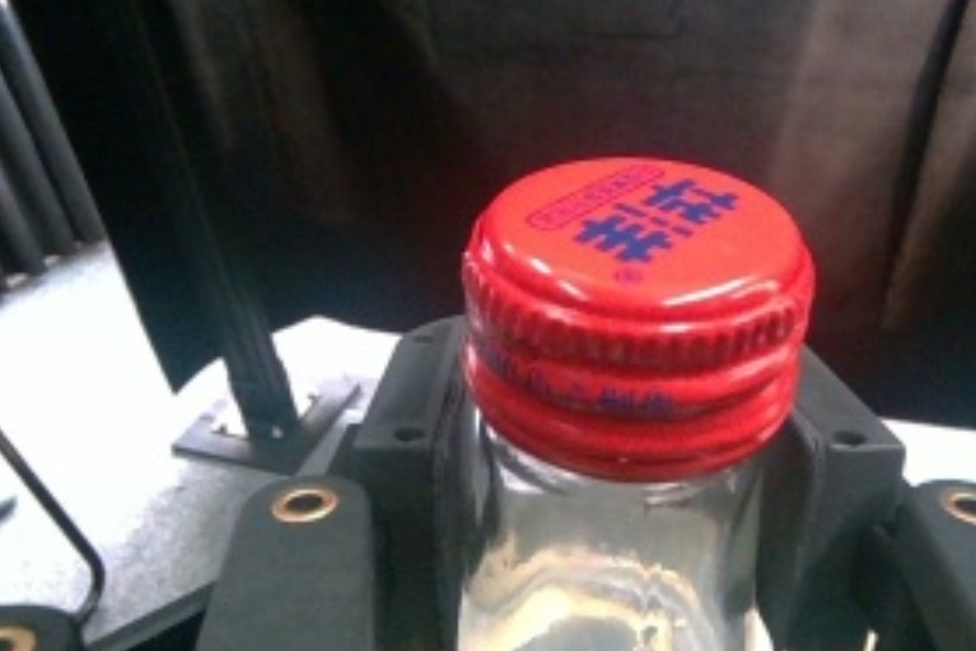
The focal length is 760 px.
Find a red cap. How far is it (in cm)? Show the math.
Position in the image: (634, 260)
Edges: (470, 320), (806, 320)
Size in pixels = 806 - 470 = 336 px
Physical size ≈ 3.3 cm
Distance from the camera = focal length * physical size / size in pixels = 760 * 3.3 / 336 = 7.5 cm
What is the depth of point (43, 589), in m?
1.322
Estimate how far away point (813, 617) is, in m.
0.083
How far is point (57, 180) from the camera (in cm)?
222.0
